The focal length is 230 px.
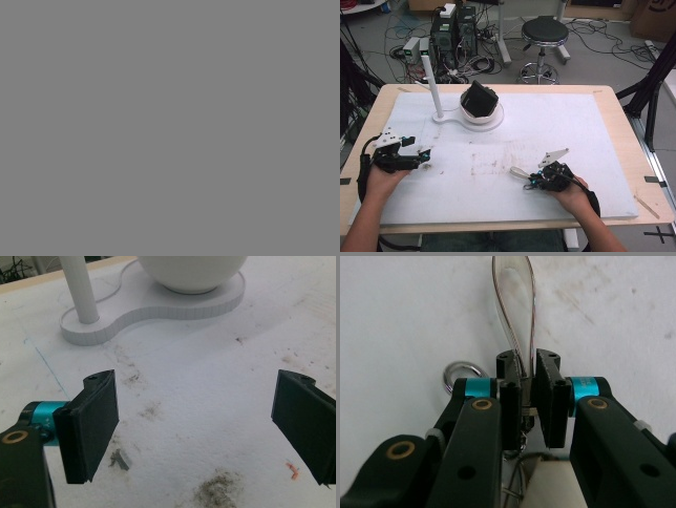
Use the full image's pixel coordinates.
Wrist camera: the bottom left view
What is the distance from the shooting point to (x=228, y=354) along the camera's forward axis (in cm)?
22.4

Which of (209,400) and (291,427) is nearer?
(291,427)

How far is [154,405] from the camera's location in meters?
0.183

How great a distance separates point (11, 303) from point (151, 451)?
260mm

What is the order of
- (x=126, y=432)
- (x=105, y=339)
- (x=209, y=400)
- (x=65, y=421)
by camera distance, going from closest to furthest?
(x=65, y=421) → (x=126, y=432) → (x=209, y=400) → (x=105, y=339)

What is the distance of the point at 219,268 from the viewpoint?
0.766ft

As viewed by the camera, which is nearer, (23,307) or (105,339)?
(105,339)

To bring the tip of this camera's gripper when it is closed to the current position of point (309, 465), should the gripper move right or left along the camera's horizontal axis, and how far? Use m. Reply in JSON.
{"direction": "right", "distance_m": 0.038}

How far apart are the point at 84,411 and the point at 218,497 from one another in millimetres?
106

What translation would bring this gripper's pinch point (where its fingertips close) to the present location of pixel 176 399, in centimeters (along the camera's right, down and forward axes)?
(-0.6, 0.7, 7.4)

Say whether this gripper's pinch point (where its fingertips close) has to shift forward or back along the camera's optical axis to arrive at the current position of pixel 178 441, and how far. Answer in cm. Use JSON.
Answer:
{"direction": "forward", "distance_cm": 4.9}

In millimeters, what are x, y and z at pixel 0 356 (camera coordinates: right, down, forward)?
(-158, -24, 219)

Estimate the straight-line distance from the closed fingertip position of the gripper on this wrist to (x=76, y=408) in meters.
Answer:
0.059

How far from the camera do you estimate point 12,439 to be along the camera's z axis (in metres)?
0.065

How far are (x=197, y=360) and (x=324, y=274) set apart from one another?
304 mm

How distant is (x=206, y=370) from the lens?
21.0 centimetres

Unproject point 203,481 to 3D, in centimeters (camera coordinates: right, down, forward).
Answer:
(2.2, 6.3, 14.4)

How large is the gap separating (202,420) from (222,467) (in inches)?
1.50

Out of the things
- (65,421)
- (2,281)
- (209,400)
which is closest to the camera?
(65,421)

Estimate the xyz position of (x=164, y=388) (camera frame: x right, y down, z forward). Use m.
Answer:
(-0.003, 0.006, 0.194)

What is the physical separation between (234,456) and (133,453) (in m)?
0.069

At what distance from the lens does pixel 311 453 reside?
0.261ft

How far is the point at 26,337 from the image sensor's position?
0.239 meters

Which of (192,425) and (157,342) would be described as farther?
(157,342)

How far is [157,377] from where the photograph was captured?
0.203 m

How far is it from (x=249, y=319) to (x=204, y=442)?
0.171 metres

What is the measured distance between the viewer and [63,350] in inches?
8.88
